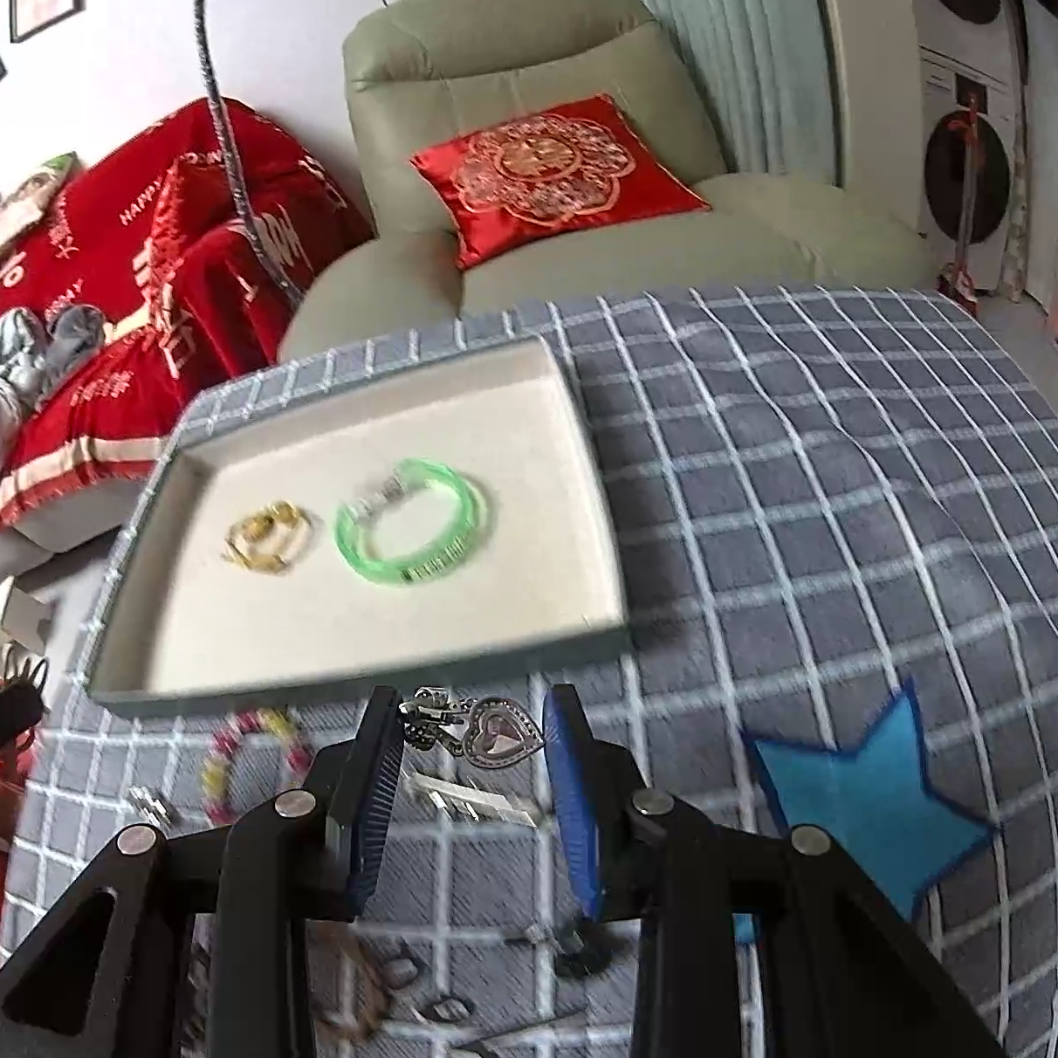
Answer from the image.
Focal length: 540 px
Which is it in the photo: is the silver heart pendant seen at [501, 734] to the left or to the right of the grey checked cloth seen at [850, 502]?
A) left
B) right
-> A
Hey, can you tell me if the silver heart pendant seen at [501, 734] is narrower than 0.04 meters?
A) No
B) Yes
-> B
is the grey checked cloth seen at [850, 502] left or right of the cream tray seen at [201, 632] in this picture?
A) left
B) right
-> B
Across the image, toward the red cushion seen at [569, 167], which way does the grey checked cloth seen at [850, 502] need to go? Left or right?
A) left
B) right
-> A
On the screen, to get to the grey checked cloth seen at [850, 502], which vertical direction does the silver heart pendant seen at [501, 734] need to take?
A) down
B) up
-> B
